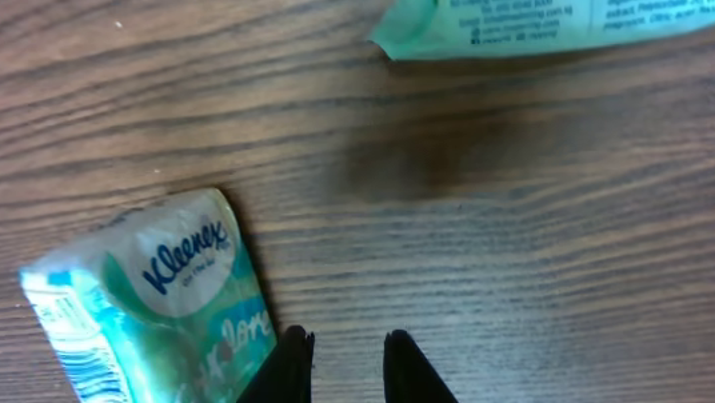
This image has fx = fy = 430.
Given the surface at (336, 322) and the green pack at pixel (604, 2), the farther one from the lens is the surface at (336, 322).
The camera sees the surface at (583, 156) at a depth of 114 millimetres.
The distance between the camera and the surface at (91, 64) comes out to 128 millimetres.
